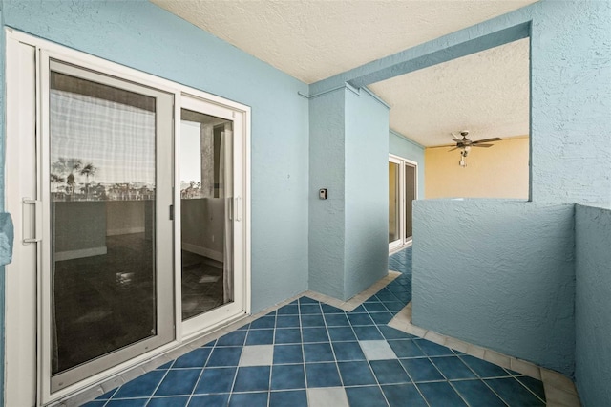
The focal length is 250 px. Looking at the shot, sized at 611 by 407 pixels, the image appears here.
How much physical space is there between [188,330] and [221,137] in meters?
1.73

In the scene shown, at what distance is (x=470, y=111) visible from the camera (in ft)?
13.1

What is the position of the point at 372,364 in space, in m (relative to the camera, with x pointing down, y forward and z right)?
(1.17, 1.79, 0.49)

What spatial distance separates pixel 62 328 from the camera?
4.95 feet

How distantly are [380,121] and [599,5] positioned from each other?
6.97 ft

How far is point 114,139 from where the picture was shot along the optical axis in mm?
1664

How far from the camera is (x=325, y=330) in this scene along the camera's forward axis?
88.2 inches

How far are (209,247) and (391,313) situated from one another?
1.94m

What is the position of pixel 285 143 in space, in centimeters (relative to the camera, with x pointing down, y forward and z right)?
(-68, 280, -22)

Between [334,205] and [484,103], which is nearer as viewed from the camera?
[334,205]

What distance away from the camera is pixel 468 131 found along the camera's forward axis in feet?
17.2

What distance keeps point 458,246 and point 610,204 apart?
2.91 ft

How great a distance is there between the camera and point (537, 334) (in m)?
1.77

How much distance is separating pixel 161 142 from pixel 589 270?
2881 millimetres

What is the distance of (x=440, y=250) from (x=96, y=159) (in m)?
2.72

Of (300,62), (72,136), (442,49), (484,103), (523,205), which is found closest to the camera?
(72,136)

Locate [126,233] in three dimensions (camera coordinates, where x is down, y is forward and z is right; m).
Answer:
(0.21, 1.73, -1.27)

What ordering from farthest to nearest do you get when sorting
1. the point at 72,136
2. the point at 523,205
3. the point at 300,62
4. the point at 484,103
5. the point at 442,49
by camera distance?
the point at 484,103, the point at 300,62, the point at 442,49, the point at 523,205, the point at 72,136

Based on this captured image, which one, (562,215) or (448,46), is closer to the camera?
(562,215)

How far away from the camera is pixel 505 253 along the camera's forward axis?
188 cm

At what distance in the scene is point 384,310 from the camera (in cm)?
262

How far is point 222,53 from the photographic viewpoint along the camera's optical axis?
2213mm

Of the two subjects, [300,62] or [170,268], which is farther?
[300,62]
